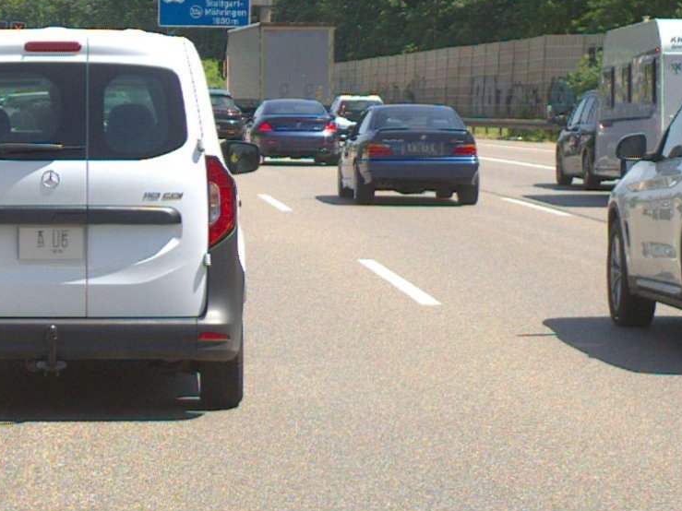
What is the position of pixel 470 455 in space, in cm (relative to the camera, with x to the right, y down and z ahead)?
(54, 83, 1328)

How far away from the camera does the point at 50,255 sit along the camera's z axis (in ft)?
46.0

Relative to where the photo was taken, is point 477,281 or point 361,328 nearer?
point 361,328

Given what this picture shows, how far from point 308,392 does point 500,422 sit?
5.33ft

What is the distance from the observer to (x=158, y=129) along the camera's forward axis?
14039 mm

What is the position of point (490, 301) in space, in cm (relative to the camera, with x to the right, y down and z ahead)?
(108, 33, 2303)

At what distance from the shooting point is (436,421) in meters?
14.6

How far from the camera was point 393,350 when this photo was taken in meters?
18.7

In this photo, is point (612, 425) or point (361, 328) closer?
point (612, 425)

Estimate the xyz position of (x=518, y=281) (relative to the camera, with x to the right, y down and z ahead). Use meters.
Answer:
(1.42, 0.21, 25.34)

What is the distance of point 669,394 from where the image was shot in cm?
1609

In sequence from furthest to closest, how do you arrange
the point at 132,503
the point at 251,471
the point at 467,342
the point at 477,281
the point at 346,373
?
the point at 477,281 > the point at 467,342 > the point at 346,373 > the point at 251,471 > the point at 132,503

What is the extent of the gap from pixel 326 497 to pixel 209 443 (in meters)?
1.83

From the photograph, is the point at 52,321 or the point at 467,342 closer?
the point at 52,321

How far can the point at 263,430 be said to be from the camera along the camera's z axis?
14.3 m

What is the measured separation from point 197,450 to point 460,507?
2.11m

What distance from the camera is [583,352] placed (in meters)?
18.6

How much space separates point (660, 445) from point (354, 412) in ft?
5.96

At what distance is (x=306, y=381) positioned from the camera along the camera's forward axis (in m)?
16.5

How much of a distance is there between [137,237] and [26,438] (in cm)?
102

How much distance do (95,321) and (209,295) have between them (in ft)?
1.71

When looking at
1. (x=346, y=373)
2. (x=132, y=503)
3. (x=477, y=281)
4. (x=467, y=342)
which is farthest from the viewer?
(x=477, y=281)

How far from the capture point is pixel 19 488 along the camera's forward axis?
12075 mm
